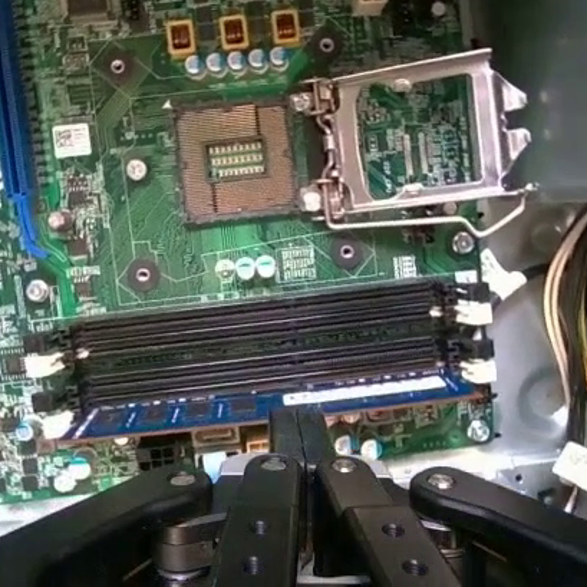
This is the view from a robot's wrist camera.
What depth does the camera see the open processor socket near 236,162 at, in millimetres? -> Roughly 206mm.
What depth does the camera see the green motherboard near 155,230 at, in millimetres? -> Roughly 207mm.
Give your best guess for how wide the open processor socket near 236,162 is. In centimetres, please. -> Something like 4.0cm.
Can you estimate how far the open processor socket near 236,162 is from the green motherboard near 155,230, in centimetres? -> Looks like 3.8cm.
